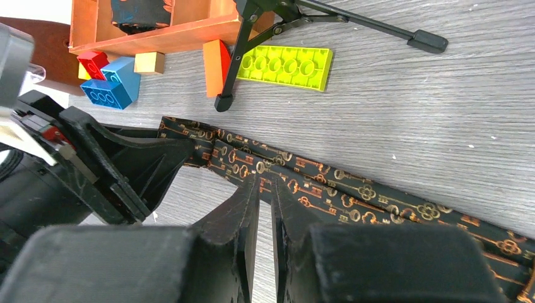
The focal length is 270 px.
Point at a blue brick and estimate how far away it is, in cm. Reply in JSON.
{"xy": [106, 93], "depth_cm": 36.2}
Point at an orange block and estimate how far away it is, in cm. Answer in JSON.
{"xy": [216, 55], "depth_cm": 27.0}
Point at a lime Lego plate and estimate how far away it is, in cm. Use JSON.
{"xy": [286, 65], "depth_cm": 23.3}
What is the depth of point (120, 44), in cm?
32.7
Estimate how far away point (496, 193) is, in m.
0.160
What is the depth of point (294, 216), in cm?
8.9
